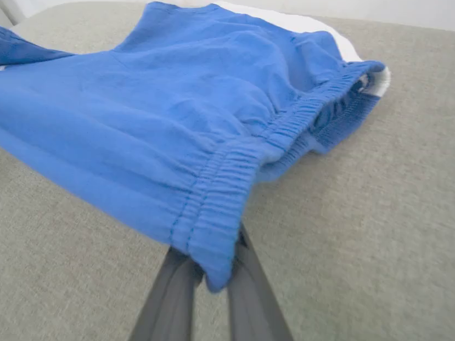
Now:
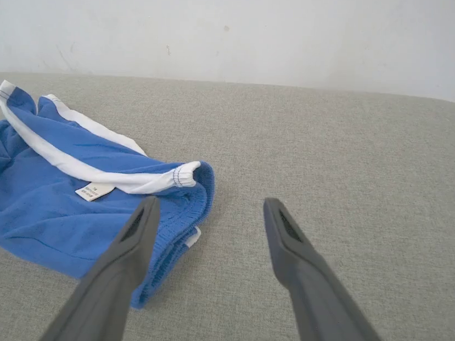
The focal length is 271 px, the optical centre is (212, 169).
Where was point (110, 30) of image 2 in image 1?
out of view
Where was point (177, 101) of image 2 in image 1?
hidden
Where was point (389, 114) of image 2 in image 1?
out of view
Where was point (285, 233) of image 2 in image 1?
on the gripper
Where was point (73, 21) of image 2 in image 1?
out of view
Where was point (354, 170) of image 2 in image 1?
out of view
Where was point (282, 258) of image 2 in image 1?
on the gripper
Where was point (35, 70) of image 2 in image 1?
[145, 1]
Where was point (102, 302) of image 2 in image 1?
on the gripper
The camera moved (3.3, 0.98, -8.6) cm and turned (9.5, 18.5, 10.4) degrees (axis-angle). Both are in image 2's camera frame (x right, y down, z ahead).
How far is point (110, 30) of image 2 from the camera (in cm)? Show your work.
Same point in image 1: out of view, so can't triangulate
Depth ~ 57.1 cm
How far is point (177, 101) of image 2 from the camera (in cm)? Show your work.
Same point in image 1: hidden, so can't triangulate
Depth ~ 39.9 cm
